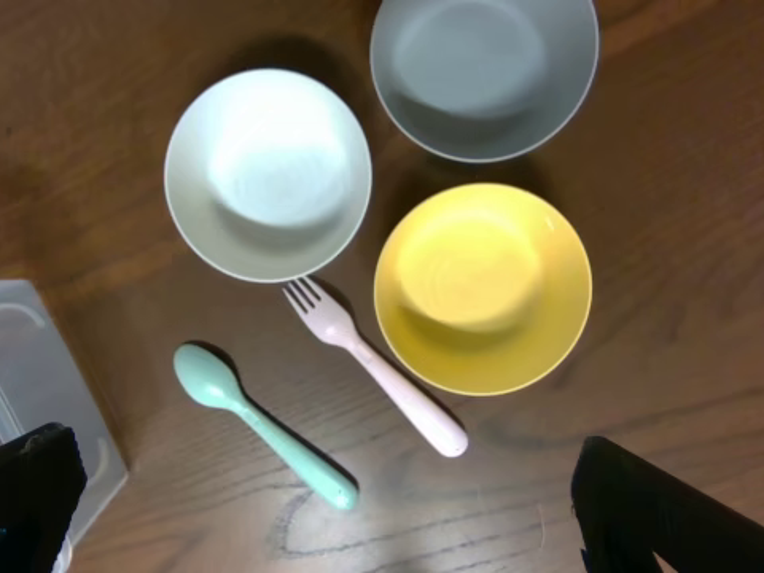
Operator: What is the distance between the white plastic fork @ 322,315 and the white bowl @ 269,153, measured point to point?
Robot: About 11.1 cm
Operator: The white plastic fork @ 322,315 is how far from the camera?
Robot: About 33.6 cm
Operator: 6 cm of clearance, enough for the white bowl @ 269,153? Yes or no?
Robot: No
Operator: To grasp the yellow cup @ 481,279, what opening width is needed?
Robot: About 12.0 cm
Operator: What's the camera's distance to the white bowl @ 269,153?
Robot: About 33.6 cm
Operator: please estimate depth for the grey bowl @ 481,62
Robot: About 31.7 cm
